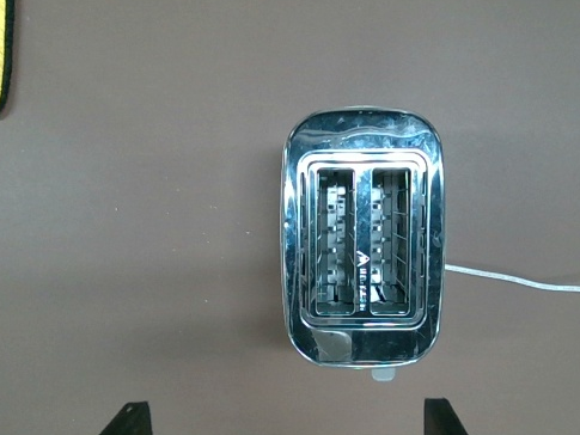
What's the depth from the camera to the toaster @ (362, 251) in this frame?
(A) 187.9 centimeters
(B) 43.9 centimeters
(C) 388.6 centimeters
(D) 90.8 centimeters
B
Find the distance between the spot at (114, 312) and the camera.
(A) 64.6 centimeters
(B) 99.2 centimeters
A
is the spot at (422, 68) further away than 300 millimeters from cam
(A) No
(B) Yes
B
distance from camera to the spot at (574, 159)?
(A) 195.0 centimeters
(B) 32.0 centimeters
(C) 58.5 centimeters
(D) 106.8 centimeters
C
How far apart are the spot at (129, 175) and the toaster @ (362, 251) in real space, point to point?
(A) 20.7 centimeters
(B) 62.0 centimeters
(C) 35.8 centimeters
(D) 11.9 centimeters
C
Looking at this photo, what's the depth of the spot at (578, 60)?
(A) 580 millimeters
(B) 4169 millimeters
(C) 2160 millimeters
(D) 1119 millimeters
A
